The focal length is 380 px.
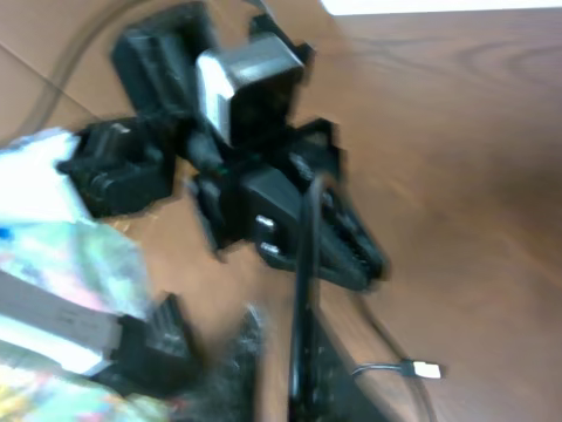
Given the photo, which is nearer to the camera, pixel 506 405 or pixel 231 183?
pixel 231 183

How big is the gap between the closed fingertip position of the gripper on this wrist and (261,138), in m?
0.151

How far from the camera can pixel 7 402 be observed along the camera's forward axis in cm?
107.7

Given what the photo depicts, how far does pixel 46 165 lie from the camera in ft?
0.860

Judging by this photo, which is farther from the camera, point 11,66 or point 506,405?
point 11,66

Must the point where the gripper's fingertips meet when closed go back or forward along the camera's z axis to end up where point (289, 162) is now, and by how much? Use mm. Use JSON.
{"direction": "forward", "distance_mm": 124}

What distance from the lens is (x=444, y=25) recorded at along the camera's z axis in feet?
2.209

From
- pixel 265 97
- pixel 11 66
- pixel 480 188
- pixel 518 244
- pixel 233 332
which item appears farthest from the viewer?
pixel 11 66

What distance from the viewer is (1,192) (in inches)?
10.37

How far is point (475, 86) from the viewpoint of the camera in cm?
54.9

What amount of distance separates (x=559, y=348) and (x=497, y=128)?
27.7 cm

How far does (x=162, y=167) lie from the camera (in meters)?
0.268

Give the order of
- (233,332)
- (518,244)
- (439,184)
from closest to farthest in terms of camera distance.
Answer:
1. (518,244)
2. (439,184)
3. (233,332)

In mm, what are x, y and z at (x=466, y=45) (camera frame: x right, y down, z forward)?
(297, -266, 608)

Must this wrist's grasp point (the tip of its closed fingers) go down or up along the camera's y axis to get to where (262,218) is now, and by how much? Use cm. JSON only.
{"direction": "up", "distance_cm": 3.0}

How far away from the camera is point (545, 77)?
481mm

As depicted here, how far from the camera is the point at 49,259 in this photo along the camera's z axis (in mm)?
979

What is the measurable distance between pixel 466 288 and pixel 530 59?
1.104ft

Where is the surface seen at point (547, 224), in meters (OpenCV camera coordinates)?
(0.268, 0.014, 0.385)

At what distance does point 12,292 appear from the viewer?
0.398 meters

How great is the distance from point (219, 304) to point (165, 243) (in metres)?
0.315

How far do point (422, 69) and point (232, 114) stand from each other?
56.3 centimetres

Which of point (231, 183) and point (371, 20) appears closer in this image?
point (231, 183)

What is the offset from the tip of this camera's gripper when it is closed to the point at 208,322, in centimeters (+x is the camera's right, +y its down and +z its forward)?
(-12.0, 15.4, 54.4)

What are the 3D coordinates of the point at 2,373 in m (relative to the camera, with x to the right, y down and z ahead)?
(-0.780, 0.455, 1.043)

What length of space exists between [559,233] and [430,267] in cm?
12.8

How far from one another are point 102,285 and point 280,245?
3.298 ft
